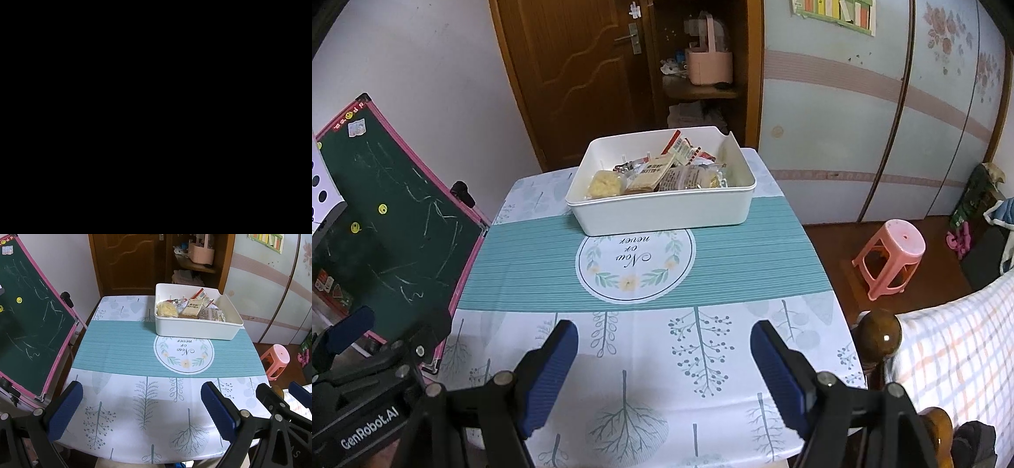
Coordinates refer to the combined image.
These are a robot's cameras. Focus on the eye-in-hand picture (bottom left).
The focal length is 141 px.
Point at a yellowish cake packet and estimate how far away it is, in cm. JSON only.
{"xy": [167, 309], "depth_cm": 47.3}
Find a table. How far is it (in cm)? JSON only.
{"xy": [118, 343], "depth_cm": 45.9}
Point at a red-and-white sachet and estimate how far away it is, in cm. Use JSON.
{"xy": [203, 295], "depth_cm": 50.9}
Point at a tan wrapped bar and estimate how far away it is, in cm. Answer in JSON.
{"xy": [192, 308], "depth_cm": 47.0}
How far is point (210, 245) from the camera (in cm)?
78.7
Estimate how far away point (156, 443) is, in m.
0.253
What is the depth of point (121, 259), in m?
1.383
